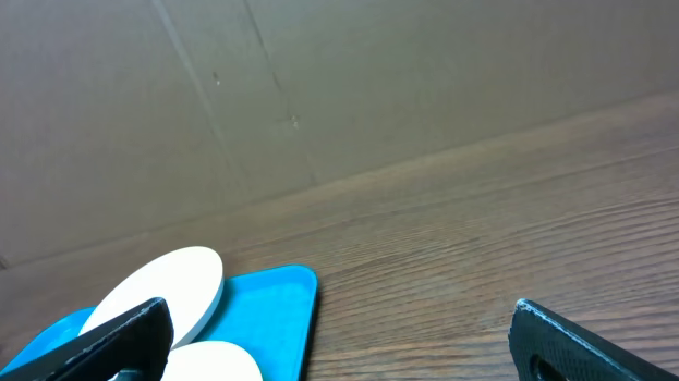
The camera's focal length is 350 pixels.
Can you tell me whether the cardboard wall at x=319, y=91 or the surface at x=199, y=217 is closer to the camera?
cardboard wall at x=319, y=91
Please report the distance between the lens and the white plate at x=157, y=287. I need it in mm.
473
the teal tray at x=283, y=309 further than 600 millimetres from cam
True or false?
False.
Can you tell how far the surface at x=116, y=241 is from the camera (mm)?
755
which is deeper the surface at x=558, y=260 or the surface at x=274, y=95
surface at x=274, y=95
distance from the white plate at x=157, y=287 to the teal tray at x=283, y=309 (mm)?
207
